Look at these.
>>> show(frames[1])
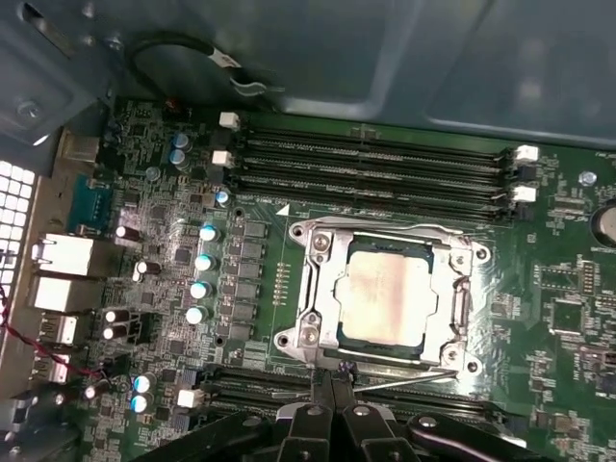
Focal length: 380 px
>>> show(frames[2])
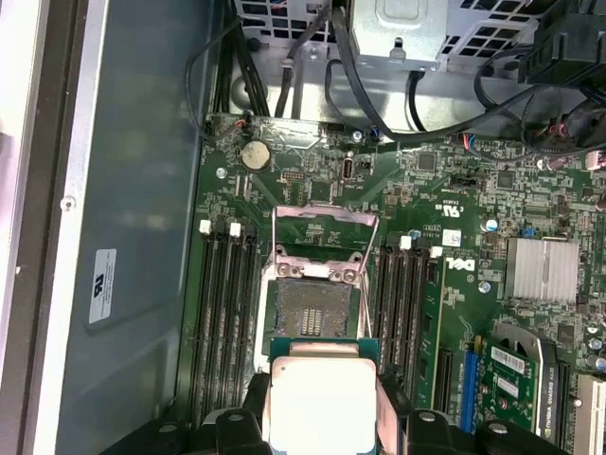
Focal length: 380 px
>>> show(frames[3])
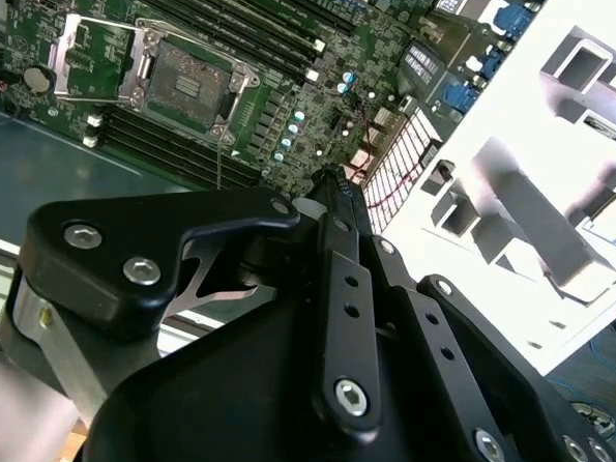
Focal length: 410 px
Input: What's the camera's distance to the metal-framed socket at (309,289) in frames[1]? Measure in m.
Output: Approximately 0.192 metres
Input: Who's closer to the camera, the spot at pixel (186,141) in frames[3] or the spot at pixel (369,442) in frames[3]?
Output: The spot at pixel (369,442) in frames[3]
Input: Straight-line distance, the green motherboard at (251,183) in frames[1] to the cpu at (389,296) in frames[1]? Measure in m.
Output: Approximately 0.091 metres
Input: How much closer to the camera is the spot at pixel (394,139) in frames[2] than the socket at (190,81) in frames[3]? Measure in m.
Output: 0.072 metres
